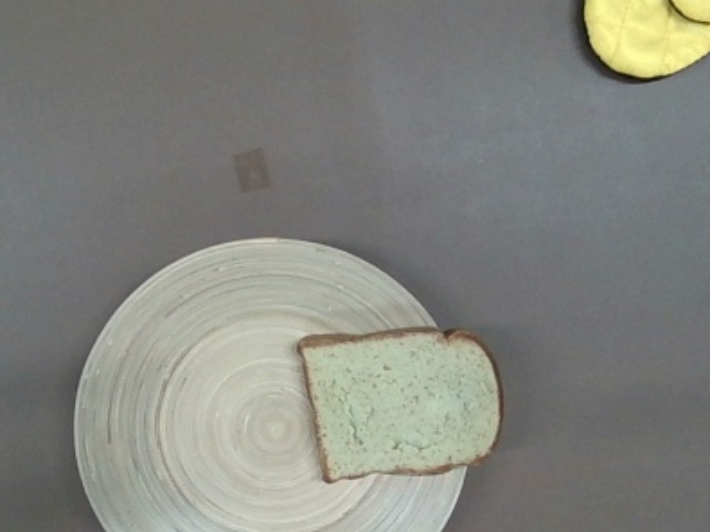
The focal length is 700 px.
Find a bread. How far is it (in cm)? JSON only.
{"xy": [403, 401], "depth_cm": 51.9}
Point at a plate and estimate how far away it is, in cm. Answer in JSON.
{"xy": [202, 434], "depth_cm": 56.5}
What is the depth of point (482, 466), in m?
0.577
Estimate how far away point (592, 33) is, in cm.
50.9
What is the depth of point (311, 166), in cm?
53.9
